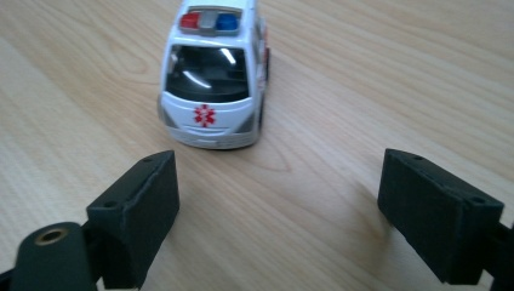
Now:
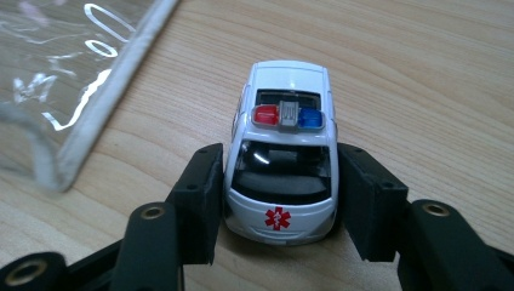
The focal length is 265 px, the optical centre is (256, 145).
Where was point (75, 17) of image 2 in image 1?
out of view
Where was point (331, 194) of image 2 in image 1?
moved
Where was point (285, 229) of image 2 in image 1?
moved
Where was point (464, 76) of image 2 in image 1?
out of view
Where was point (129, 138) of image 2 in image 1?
out of view
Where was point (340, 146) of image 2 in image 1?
on the gripper
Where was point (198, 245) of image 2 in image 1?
on the gripper
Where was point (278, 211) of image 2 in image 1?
moved
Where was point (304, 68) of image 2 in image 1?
out of view
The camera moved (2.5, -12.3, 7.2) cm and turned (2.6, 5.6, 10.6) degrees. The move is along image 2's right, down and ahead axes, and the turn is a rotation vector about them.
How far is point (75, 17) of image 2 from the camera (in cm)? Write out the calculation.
Same point in image 1: out of view, so can't triangulate
Depth by eye ≈ 17.5 cm
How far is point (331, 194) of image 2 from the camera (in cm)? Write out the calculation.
Same point in image 1: it moved, so can't triangulate
Depth by eye ≈ 7.9 cm
